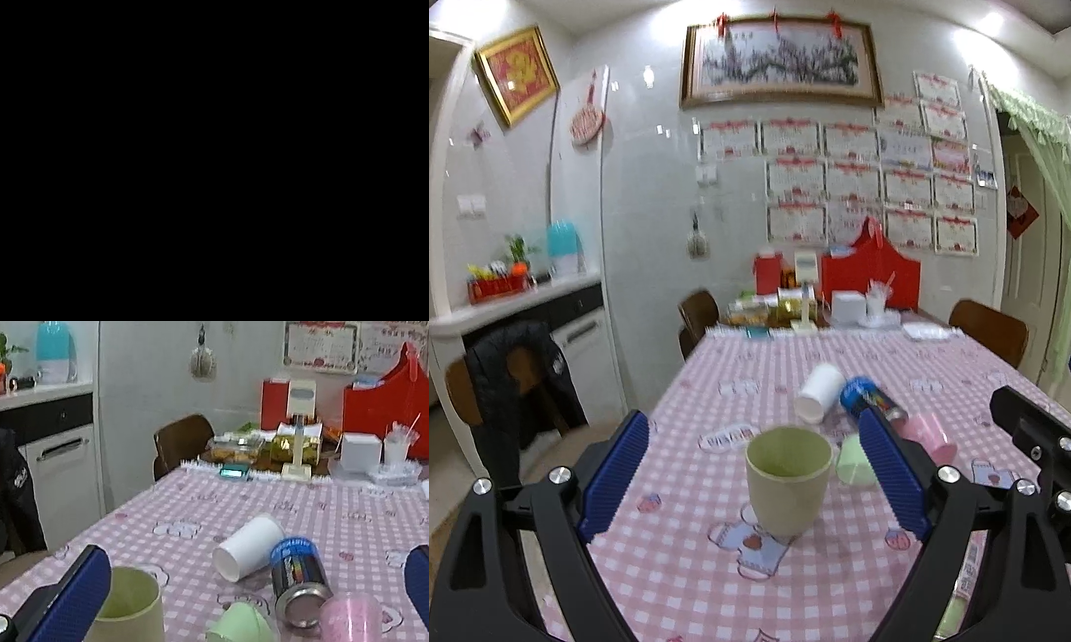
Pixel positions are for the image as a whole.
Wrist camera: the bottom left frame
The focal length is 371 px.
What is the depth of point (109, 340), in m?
1.508
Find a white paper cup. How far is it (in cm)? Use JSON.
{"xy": [249, 548], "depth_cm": 46.9}
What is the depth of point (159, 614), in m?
0.273
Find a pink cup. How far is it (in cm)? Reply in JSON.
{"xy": [351, 632], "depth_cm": 30.6}
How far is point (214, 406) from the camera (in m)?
1.460
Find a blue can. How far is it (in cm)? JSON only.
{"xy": [298, 581], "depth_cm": 37.5}
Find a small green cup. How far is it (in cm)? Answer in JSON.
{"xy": [241, 635], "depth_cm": 30.8}
